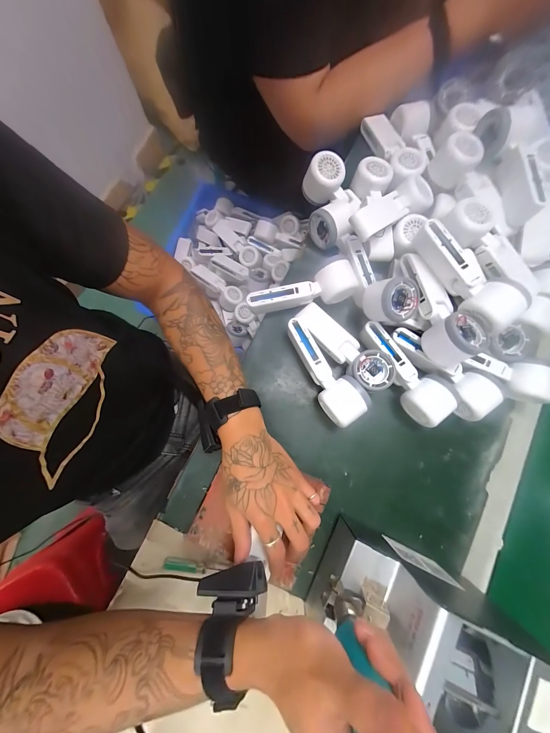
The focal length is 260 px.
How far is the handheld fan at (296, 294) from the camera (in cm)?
40.5
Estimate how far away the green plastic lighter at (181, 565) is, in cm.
35.5
